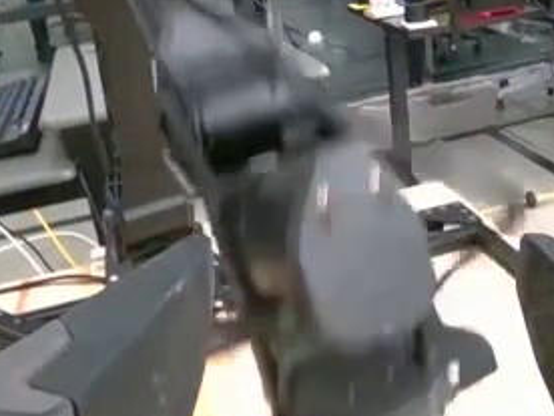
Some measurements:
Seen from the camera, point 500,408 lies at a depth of 550 mm.
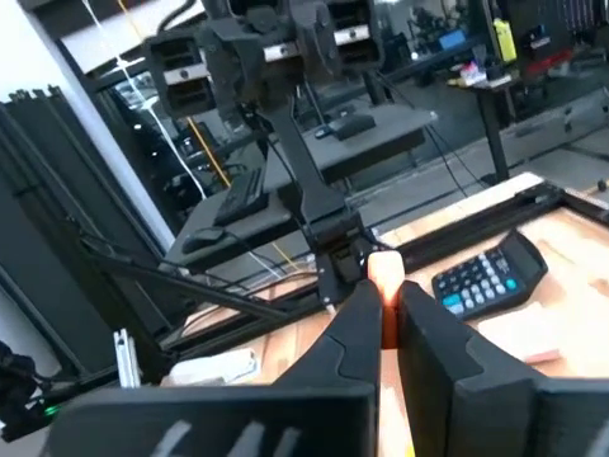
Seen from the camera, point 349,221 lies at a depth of 641 mm.
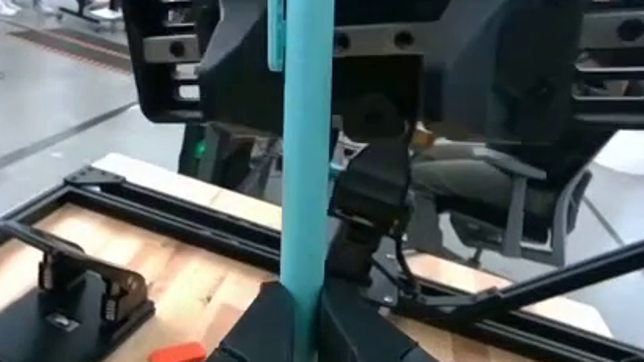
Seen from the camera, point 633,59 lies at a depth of 166 mm.
